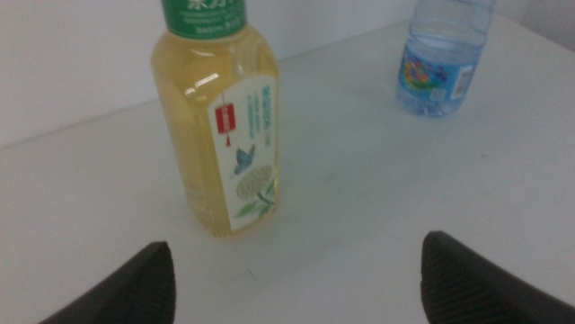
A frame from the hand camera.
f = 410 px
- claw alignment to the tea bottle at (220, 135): 4.2 cm to the left, then 0.2 cm up.
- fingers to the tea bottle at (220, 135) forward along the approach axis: 12.4 cm.
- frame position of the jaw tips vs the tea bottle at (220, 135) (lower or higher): Lower.
